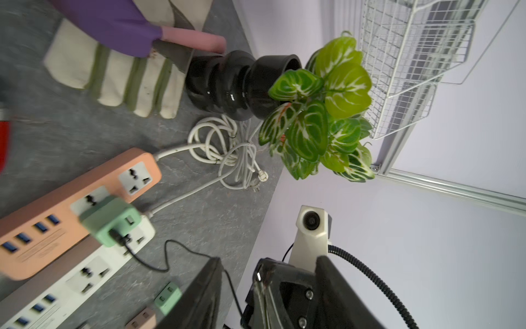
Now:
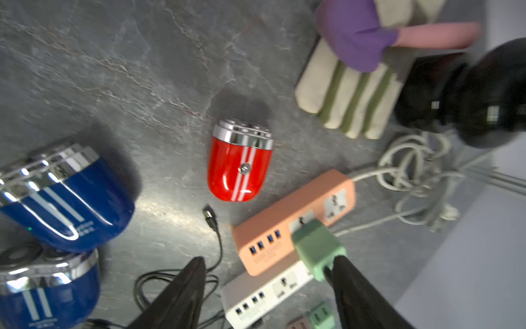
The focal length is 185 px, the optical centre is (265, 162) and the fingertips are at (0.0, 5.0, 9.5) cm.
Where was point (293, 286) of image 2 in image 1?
[105, 274]
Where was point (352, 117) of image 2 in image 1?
[137, 97]
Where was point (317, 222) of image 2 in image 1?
[112, 197]
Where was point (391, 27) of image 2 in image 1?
[158, 24]
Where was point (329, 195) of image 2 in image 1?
[123, 169]
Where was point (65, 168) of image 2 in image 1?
out of view
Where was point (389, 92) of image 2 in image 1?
[173, 79]
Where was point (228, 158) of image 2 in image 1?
out of view
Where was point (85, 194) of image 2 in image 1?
out of view
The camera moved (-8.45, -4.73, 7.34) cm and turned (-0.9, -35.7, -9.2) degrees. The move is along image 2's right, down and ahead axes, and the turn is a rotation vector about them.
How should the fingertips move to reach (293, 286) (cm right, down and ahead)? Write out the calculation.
Match in image 1: (105, 274)
Lens distortion: small
Without the rotation = (105, 274) rotated by (0.9, 35.7, 9.2) degrees = (238, 230)
Shift in y = 230 - 286 = -56 px
Pixels from centre = 230 - 162 = 68 px
Depth = (focal length * move down - pixels from centre * move ahead) / shift = (185 * (-4.73) - 68 * 7.34) / (-56) = (-875.05 - 499.12) / (-56) = -1374.17 / (-56) = 24.5 cm
Right of the camera ≈ 3.7 cm
Down from the camera ≈ 15.5 cm
From the fingertips = (right, down, depth) - fingertips = (3.7, 15.5, 24.5) - (0.0, 5.0, 9.5) = (3.7, 10.5, 15.0) cm
If I closed now, would that point be between the fingertips? no
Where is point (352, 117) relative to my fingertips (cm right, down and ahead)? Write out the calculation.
Match in image 1: (137, 97)
Lens distortion: small
Without the rotation = (137, 97) rotated by (0.9, 35.7, 9.2) degrees = (277, 97)
Shift in x = 277 - 352 = -75 px
Pixels from centre = 277 - 265 = 12 px
Depth = (focal length * move right - pixels from centre * move ahead) / shift = (185 * (-8.45) - 12 * 7.34) / (-75) = (-1563.25 - 88.08) / (-75) = -1651.33 / (-75) = 22.0 cm
Right of the camera ≈ 10.4 cm
Down from the camera ≈ -5.0 cm
From the fingertips = (right, down, depth) - fingertips = (10.4, -5.0, 22.0) - (0.0, 5.0, 9.5) = (10.4, -10.0, 12.5) cm
If I closed now, would that point be between the fingertips? no
